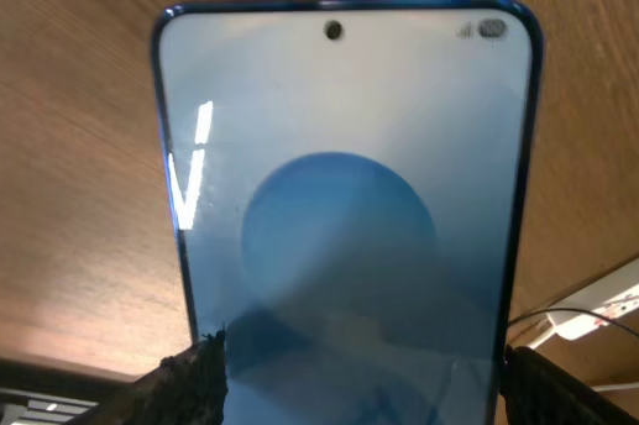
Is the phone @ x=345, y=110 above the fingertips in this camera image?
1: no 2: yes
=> 2
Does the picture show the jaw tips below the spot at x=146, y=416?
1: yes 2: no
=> 2
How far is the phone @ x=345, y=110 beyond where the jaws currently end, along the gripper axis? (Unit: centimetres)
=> 0.6cm
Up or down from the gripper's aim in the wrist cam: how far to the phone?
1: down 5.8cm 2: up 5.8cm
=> 2
